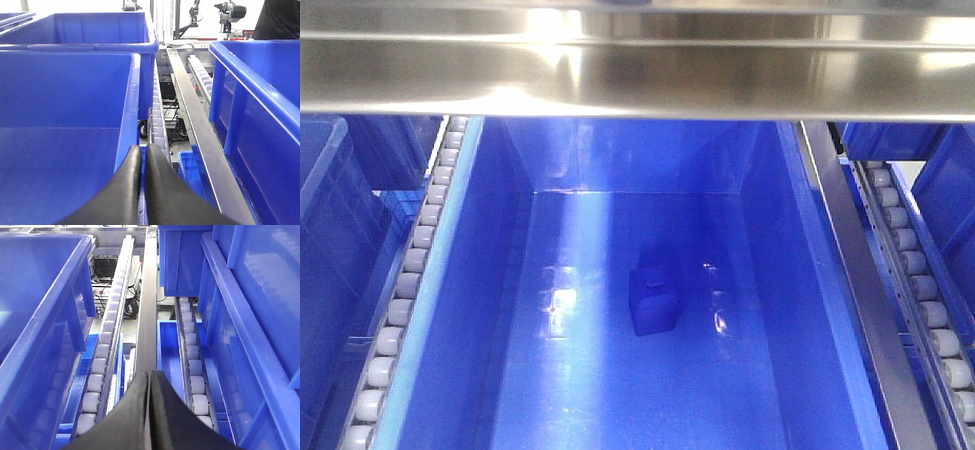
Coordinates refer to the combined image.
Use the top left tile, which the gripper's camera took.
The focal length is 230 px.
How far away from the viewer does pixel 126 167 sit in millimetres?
90

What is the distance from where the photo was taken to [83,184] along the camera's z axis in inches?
13.70

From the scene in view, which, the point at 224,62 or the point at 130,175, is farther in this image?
the point at 224,62

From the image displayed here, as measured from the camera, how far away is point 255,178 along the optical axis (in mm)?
316

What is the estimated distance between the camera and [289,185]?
243mm

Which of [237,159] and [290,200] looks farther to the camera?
[237,159]

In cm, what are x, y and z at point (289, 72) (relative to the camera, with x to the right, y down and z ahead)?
(29.2, -6.0, 46.6)

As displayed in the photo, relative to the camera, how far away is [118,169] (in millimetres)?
88

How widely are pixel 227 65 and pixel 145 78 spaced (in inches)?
6.85

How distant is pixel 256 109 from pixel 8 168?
1.287ft

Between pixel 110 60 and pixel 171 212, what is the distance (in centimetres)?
36.8

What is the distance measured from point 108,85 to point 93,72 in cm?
3.7

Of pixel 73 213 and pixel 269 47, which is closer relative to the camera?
pixel 73 213

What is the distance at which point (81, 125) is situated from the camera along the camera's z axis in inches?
18.57

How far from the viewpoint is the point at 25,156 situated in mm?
406

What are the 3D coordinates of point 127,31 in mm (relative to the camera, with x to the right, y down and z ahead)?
(-65, -266, 872)

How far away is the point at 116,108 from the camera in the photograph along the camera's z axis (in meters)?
0.451
